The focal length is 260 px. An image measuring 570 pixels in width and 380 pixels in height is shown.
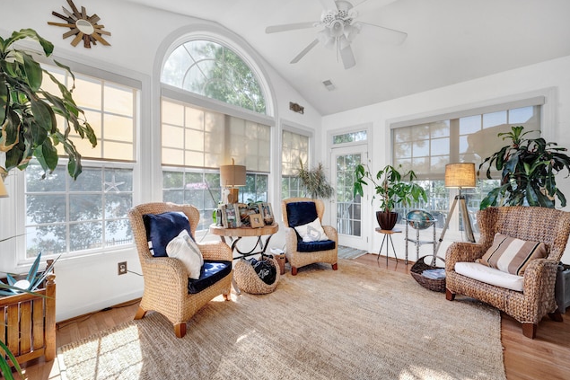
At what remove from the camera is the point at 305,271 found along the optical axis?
3.47 m

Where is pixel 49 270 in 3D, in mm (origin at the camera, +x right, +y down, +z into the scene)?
(-1662, 570, 1831)

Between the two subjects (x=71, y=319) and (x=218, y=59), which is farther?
(x=218, y=59)

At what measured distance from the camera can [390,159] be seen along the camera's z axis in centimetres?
427

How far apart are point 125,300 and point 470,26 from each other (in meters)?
4.65

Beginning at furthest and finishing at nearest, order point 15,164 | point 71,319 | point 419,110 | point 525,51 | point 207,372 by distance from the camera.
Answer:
point 419,110 > point 525,51 > point 71,319 > point 207,372 > point 15,164

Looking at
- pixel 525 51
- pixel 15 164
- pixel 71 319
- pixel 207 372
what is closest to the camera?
pixel 15 164

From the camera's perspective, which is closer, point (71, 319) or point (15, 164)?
point (15, 164)

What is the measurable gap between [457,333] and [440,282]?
76 centimetres

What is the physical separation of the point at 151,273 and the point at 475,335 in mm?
2612

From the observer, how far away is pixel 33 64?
0.94 meters

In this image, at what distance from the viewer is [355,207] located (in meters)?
4.77

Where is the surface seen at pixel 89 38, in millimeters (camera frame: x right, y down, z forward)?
(-1802, -1399, 2382)

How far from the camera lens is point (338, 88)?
14.0ft

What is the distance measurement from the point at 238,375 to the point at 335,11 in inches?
114

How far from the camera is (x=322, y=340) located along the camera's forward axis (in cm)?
195

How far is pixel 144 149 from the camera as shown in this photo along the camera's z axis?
2742mm

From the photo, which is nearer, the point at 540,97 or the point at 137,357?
the point at 137,357

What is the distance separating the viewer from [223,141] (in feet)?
11.5

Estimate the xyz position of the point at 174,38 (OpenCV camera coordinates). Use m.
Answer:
(-1.27, -1.75, 2.98)

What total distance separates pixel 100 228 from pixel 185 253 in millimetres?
1126

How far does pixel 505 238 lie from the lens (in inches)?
98.2

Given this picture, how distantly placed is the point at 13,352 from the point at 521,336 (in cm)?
358
